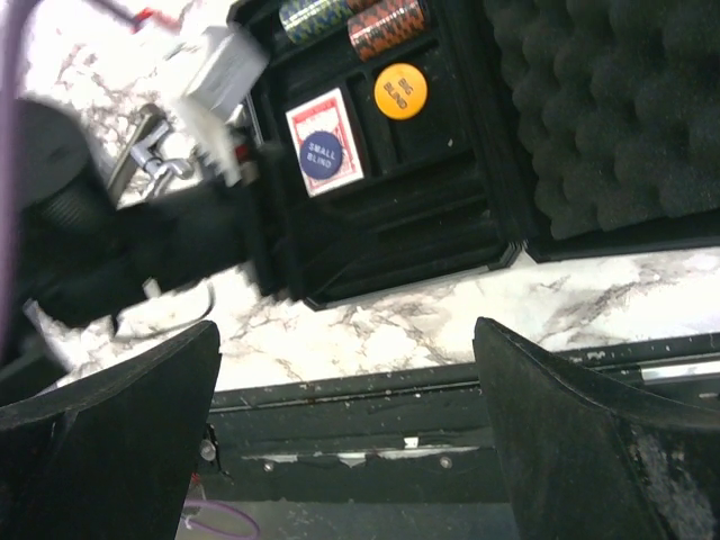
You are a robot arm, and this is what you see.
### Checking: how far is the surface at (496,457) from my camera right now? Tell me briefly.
Approximately 17.2 in.

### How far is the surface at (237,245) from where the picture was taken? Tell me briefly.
Approximately 10.3 in.

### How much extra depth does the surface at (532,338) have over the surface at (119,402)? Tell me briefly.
By about 12.6 in.

